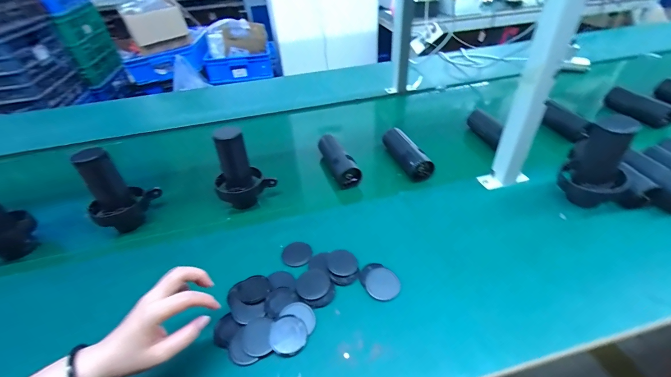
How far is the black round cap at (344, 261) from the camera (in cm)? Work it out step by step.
Endpoints: (326, 263), (358, 263)
Physical size: about 5.1 cm
Size in the image = 358 - 326 = 32 px
Focal length: about 300 px
Depth = focal length * physical size / size in the image = 300 * 5.1 / 32 = 47.8 cm
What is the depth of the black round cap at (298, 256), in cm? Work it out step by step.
Endpoints: (281, 254), (312, 254)
Physical size: about 5.3 cm
Size in the image = 312 - 281 = 31 px
Depth = focal length * physical size / size in the image = 300 * 5.3 / 31 = 51.3 cm
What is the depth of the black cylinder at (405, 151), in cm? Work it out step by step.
Endpoints: (386, 131), (428, 178)
Physical size: about 15.0 cm
Size in the image = sqrt((428 - 386)^2 + (178 - 131)^2) = 63 px
Depth = focal length * physical size / size in the image = 300 * 15.0 / 63 = 71.4 cm
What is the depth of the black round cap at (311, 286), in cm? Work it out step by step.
Endpoints: (295, 284), (331, 284)
Physical size: about 5.6 cm
Size in the image = 331 - 295 = 36 px
Depth = focal length * physical size / size in the image = 300 * 5.6 / 36 = 46.7 cm
